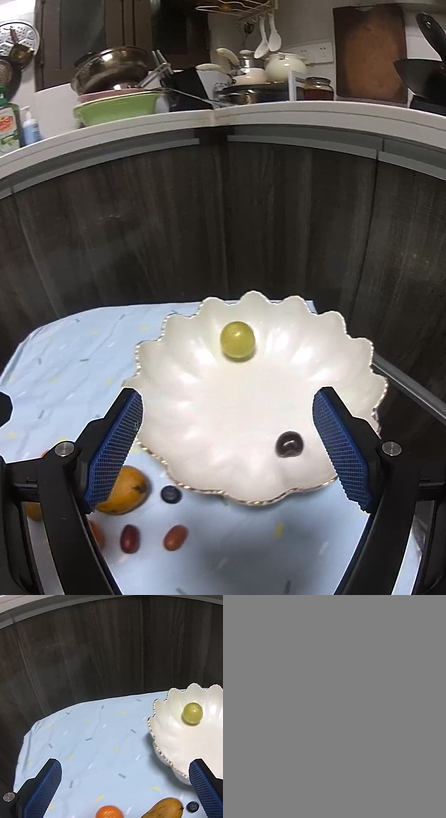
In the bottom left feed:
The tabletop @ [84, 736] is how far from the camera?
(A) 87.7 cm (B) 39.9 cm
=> B
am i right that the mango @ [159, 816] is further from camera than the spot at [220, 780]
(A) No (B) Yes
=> B
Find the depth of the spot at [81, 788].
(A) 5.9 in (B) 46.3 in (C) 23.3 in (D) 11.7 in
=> D
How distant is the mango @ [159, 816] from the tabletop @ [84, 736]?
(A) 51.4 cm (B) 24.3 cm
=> B
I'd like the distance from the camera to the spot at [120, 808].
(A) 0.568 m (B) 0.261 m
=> B
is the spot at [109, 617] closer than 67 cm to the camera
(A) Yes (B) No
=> A
